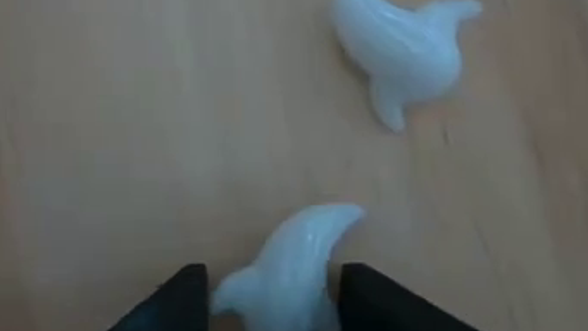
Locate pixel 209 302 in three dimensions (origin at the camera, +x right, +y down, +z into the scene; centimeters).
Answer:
(-1.7, 2.7, 10.7)

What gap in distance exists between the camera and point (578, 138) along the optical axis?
0.124 metres

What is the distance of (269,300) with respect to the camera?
10.5 centimetres

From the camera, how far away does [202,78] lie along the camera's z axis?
0.115 meters

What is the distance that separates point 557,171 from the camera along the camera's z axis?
122mm

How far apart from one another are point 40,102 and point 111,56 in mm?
17

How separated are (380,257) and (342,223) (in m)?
0.011

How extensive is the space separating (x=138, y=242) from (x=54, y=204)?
0.061 ft

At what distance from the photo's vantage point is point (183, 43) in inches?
4.53

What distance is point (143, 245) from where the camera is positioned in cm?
10.9

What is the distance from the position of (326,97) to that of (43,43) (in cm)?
5.9

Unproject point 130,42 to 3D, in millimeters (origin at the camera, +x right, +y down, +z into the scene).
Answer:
(-34, -25, 114)

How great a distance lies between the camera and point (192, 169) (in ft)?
0.368

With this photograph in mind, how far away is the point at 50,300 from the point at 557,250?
10.2cm

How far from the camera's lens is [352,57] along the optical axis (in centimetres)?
11.8

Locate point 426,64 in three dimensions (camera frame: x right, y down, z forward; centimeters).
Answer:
(2.6, -2.0, 11.6)

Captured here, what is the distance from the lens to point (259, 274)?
0.108 meters
